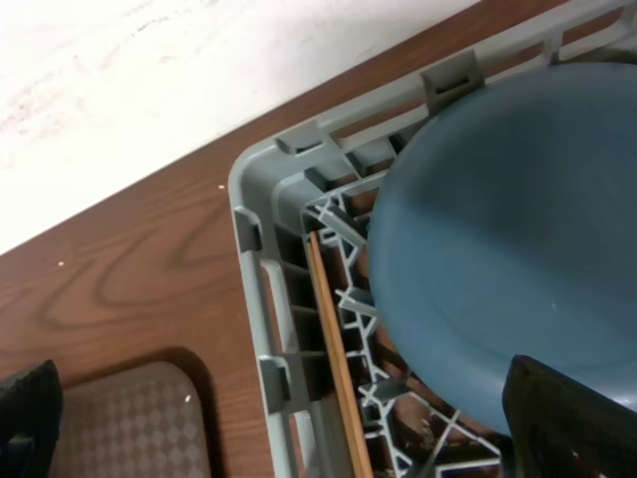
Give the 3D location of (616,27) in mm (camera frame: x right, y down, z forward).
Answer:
(142, -101, 215)

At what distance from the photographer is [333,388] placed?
301 mm

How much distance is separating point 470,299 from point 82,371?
395 mm

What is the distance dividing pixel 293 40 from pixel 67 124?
205 mm

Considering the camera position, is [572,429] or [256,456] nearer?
[572,429]

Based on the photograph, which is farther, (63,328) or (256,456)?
(63,328)

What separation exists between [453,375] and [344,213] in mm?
154

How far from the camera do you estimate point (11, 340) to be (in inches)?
18.82

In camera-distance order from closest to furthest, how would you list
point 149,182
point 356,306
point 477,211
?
point 477,211, point 356,306, point 149,182

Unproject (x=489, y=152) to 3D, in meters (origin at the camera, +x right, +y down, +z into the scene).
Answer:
(0.083, -0.043, 0.218)

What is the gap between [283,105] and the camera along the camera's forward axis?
0.405m

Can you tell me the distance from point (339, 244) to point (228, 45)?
0.577 ft

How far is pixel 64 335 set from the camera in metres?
0.446

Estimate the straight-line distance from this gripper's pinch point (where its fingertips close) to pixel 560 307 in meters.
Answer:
0.151

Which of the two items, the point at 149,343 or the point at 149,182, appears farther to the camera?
the point at 149,182

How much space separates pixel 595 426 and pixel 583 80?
18.7 cm

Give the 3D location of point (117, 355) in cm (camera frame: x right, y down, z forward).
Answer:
(-19.9, 11.5, 41.2)

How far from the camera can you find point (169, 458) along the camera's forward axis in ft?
1.179

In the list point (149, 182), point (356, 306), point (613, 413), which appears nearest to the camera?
point (613, 413)

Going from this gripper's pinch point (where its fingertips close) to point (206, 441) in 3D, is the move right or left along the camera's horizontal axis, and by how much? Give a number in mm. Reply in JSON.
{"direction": "left", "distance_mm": 86}

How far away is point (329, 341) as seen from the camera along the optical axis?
31.0 cm

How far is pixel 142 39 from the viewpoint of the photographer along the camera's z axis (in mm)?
298

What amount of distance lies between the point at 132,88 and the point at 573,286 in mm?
331

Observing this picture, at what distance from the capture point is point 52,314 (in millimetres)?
461

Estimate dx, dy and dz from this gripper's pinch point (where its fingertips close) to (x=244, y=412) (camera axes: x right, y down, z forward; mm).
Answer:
(-53, 107, 253)

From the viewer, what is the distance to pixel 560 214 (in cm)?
20.3

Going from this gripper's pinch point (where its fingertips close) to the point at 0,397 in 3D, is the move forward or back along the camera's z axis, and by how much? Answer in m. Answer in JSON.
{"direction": "back", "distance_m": 0.024}
